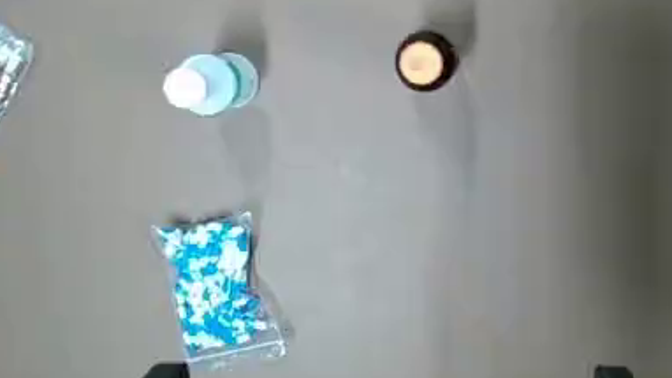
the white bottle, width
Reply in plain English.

Measured across, the white bottle comes to 4.5 cm.

